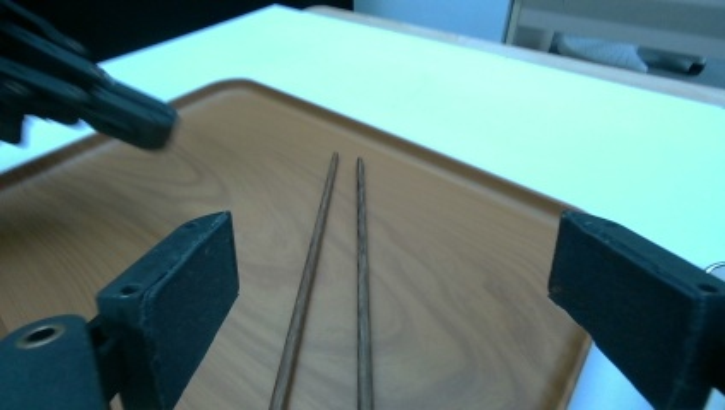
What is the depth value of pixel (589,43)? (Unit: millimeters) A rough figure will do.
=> About 1634 mm.
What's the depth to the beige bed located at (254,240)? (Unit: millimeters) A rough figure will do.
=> Beige bed not found.
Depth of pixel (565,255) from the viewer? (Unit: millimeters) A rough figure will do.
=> About 93 mm.
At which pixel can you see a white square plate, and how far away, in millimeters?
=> No white square plate in this image.
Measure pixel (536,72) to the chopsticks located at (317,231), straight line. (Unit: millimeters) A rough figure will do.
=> About 313 mm.
